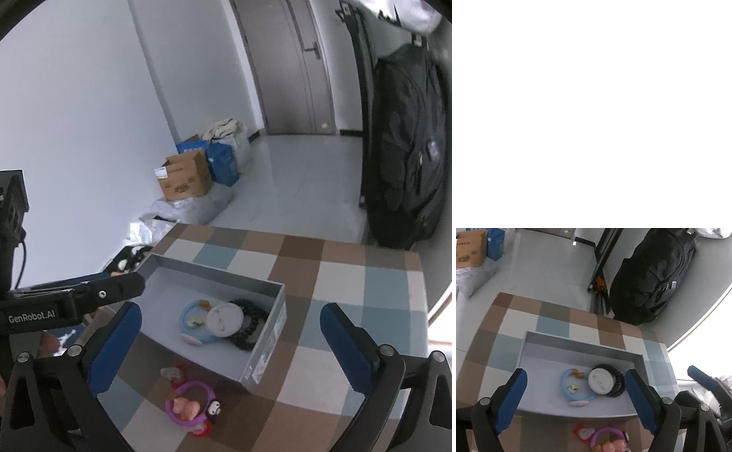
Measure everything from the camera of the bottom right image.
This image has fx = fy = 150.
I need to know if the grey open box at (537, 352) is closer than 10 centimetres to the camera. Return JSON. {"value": false}
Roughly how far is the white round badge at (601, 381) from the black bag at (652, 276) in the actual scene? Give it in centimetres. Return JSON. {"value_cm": 38.6}
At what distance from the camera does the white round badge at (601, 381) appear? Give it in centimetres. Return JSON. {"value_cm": 21.3}
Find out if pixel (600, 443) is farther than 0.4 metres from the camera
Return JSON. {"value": false}
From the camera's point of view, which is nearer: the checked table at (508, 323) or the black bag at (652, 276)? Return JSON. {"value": "checked table"}
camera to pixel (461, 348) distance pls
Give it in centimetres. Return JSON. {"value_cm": 46.9}
